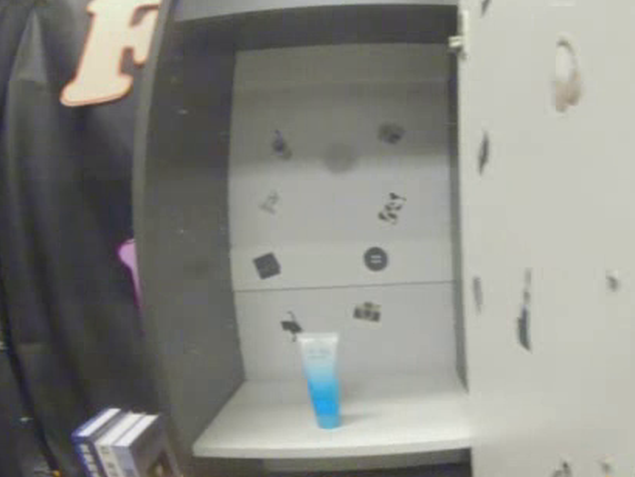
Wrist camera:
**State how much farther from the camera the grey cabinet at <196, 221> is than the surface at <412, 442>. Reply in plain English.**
17.7 cm behind.

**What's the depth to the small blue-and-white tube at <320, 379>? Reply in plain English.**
It's about 56.2 cm away.

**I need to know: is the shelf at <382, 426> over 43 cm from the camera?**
Yes.

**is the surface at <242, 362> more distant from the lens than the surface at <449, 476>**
Yes.

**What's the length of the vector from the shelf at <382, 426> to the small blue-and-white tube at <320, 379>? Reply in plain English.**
roughly 9.8 cm

